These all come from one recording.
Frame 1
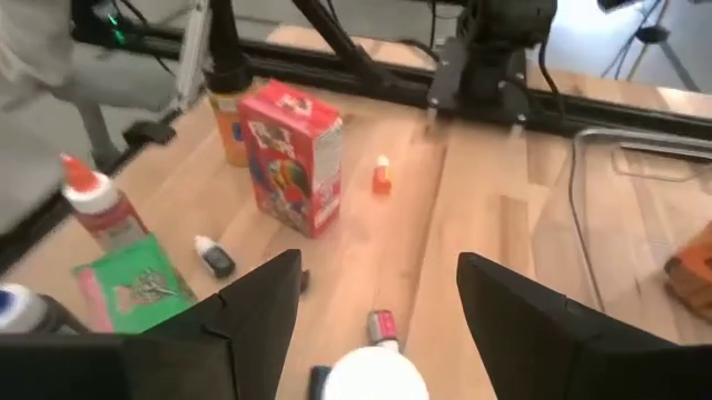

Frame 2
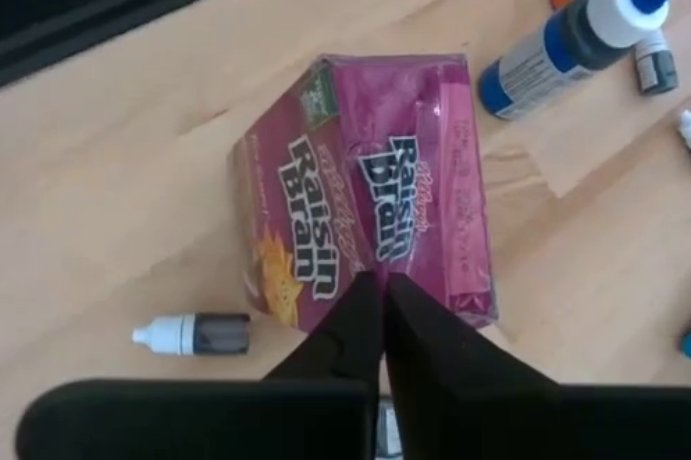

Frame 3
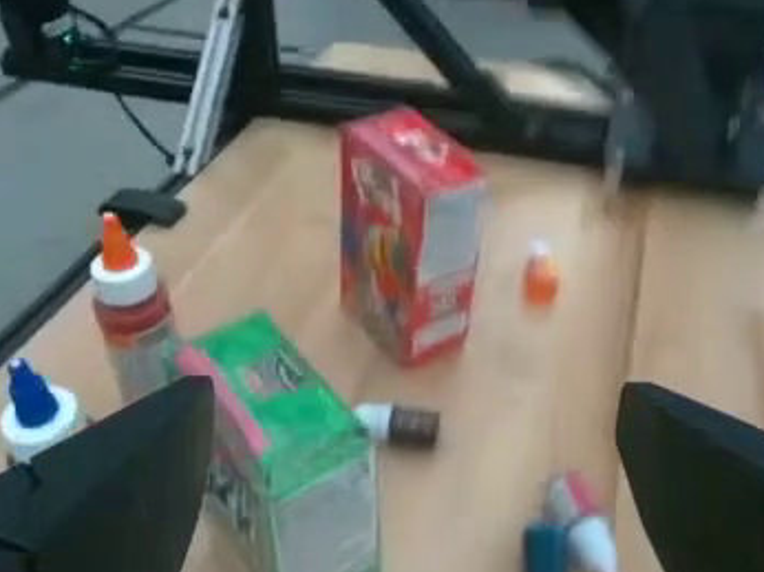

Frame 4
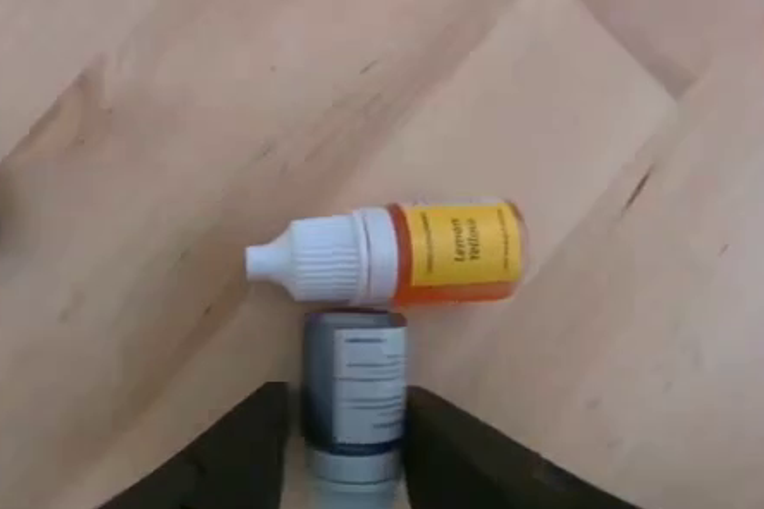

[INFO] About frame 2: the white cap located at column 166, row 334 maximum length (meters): 0.026
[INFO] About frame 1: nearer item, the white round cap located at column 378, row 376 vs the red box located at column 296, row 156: white round cap
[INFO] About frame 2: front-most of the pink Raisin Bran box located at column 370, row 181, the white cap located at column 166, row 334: pink Raisin Bran box
